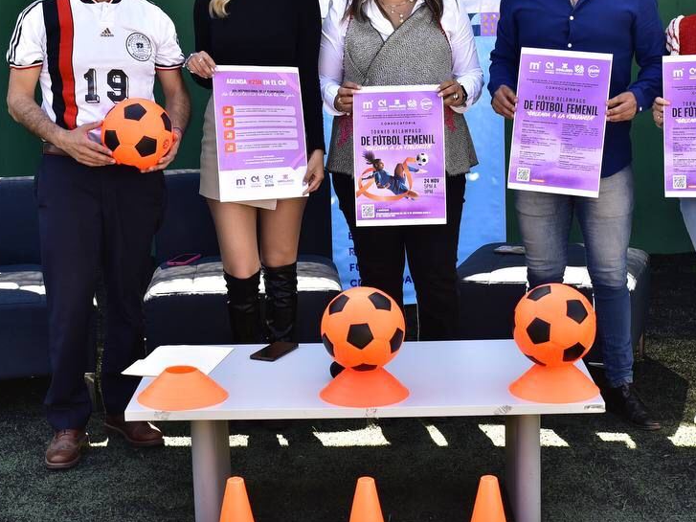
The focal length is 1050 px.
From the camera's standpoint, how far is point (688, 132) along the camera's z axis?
3151 mm

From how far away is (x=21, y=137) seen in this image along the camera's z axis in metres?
6.04

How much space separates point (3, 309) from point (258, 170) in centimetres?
127

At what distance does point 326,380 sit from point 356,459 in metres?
0.61

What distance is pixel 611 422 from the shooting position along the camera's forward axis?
356cm

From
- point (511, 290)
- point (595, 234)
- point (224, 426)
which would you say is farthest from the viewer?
point (511, 290)

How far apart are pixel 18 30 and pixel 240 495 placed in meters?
1.50

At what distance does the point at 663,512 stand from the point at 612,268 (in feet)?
2.81

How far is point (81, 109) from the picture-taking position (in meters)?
3.05

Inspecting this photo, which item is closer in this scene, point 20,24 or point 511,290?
point 20,24

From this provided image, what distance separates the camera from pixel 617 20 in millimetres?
3182

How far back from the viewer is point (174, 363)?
9.76 ft

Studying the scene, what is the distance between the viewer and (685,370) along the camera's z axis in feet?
13.6

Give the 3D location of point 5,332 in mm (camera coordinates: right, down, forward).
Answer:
(-1244, 259, 3836)

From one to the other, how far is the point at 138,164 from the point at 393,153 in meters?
0.76

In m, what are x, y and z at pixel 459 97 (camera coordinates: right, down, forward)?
(0.34, -0.50, 3.17)

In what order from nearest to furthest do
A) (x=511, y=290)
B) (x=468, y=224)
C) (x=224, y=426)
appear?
(x=224, y=426), (x=511, y=290), (x=468, y=224)

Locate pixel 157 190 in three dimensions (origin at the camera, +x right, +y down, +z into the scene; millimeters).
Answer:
(-586, -219, 3220)

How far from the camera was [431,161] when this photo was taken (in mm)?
3184

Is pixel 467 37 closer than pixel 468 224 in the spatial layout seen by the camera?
Yes

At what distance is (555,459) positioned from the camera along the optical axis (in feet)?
10.7

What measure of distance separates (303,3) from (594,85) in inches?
36.2

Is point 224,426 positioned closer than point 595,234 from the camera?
Yes
